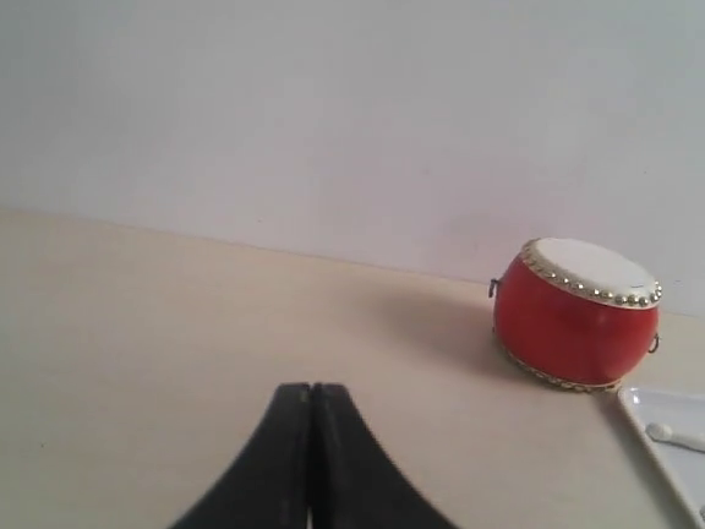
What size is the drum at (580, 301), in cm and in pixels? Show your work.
Physical size ≈ 13.9 cm
Edge pixels: (537, 376), (611, 250)
Size in pixels = sqrt((611 - 537)^2 + (376 - 250)^2) = 146 px
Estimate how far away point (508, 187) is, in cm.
66.4
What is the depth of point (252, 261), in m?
0.66
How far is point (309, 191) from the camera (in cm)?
66.4
